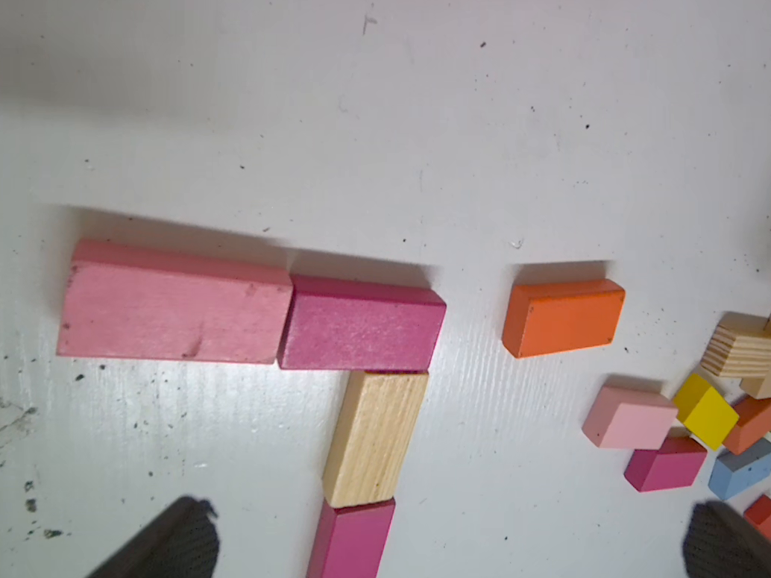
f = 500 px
Is my hand nearer to the orange block at pixel (558, 315) or to the plain wood block at pixel (379, 412)? plain wood block
Along the line the hand is pointing, how far ahead of the fingertips does the magenta block at pixel (349, 543) lie (cm)? No need to be exact. 8
The magenta block at pixel (349, 543) relative to the end effector axis, up/down, as seen from the wrist camera (cm)? No need to be exact. 12 down
how far till the fingertips are even with the light pink block at pixel (632, 418)
(Unit: cm) No need to be exact. 15
How much lateral travel brings the tool tip in line with the light pink block at pixel (632, 418) (cm)? No need to be exact. 10 right
